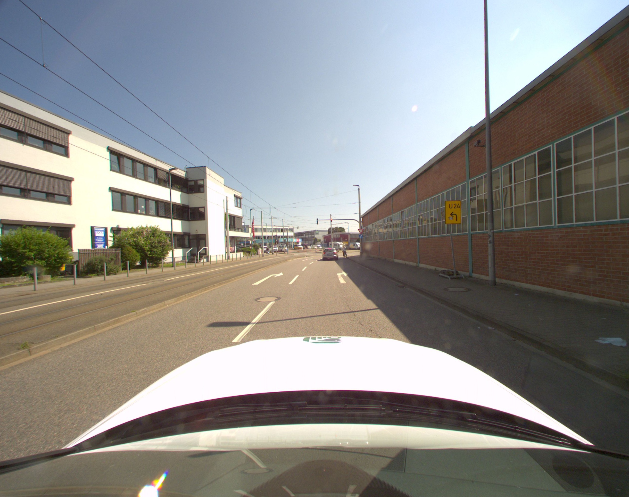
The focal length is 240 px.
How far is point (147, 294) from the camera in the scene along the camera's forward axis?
7911mm

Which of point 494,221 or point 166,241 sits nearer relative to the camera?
point 494,221

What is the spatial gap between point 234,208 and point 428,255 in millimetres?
34533

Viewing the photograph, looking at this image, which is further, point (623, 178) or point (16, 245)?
point (16, 245)

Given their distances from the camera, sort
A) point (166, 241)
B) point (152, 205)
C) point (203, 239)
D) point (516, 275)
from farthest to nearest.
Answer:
1. point (203, 239)
2. point (152, 205)
3. point (166, 241)
4. point (516, 275)

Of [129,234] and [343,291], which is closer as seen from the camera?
[343,291]

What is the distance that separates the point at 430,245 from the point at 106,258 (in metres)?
20.9

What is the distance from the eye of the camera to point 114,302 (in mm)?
6738

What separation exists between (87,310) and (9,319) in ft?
4.29

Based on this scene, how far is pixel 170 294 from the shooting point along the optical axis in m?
7.73

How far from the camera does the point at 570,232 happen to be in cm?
535

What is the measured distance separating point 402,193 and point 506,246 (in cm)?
986

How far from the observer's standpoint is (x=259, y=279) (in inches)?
458

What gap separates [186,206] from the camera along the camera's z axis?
29478mm

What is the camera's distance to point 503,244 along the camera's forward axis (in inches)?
290

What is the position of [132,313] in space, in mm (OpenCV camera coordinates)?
(-4351, 1526, 5500)

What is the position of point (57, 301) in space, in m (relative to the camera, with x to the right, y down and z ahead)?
(-7.71, 1.59, 6.95)

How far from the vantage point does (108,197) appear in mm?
20223

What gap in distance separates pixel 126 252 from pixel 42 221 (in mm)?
4977

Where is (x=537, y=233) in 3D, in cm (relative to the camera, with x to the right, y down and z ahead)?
(574, -34, 616)

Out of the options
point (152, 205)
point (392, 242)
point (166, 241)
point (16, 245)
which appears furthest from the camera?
point (152, 205)

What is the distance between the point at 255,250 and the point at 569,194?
47462mm

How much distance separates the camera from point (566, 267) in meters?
5.44
